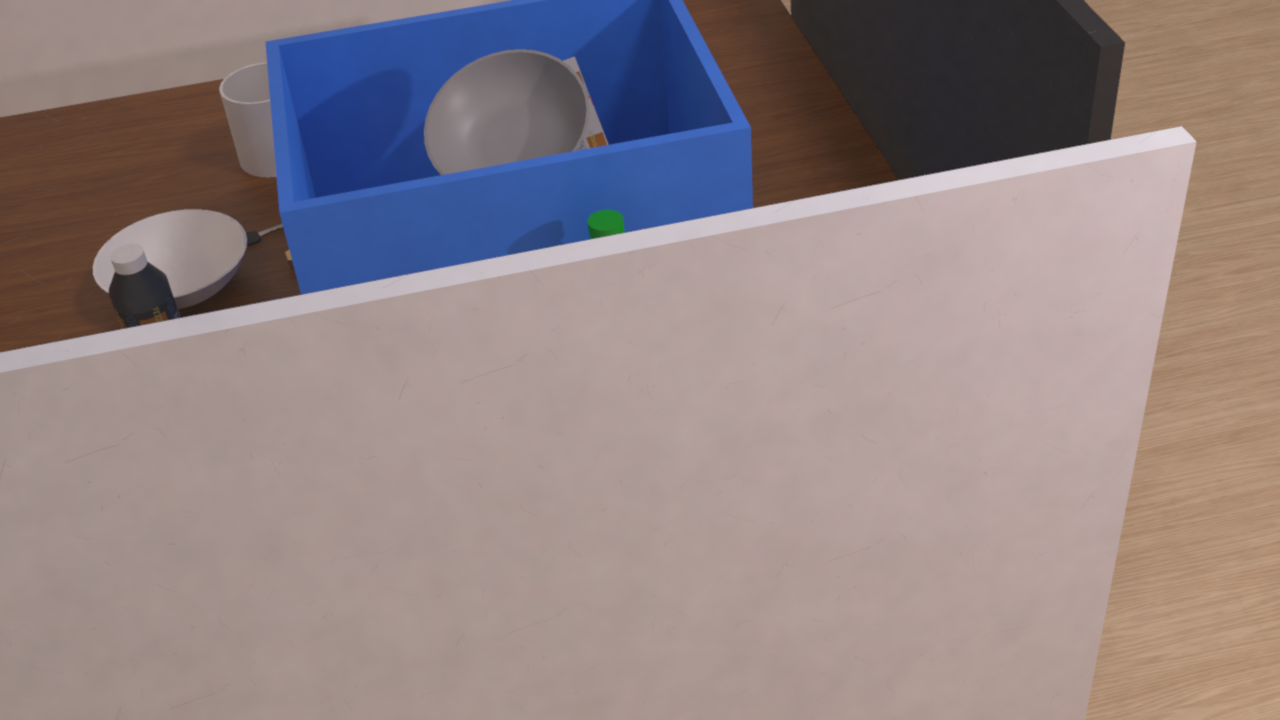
Find the distance between the key @ [257, 236] and the surface at [562, 69]. Give it in metres. Just the number.

0.42

Can you estimate how far the bowl @ [506, 112] is from the surface at [439, 145]? Give it in metres. Just the number.

0.07

What distance separates the bowl @ [506, 112] from the camera? Give it in metres. Just the number.

1.44

